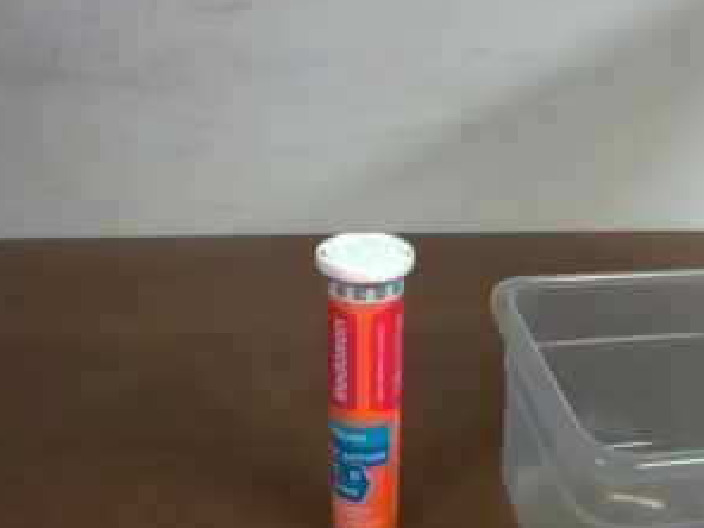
### How far does pixel 462,329 lie from the point of view of this shot? No need to be exact.
Approximately 498 mm.

### How far is pixel 455,308 from me, looking through this camera? No need to be exact.
526 mm, roughly.

### If you stretched a string from pixel 231,101 straight to pixel 462,329, how long would it be? No need to be exact.
Just about 246 mm.

### How far away from the viewer does pixel 231,101 sit? No need to be exact.
It's roughly 599 mm from the lens.

### checking depth order, pixel 322,108 or pixel 422,346 nearer the camera?
The closer one is pixel 422,346.

### How far off is pixel 329,70 from whoever took this picture? No need to be exact.
Looks like 592 mm.

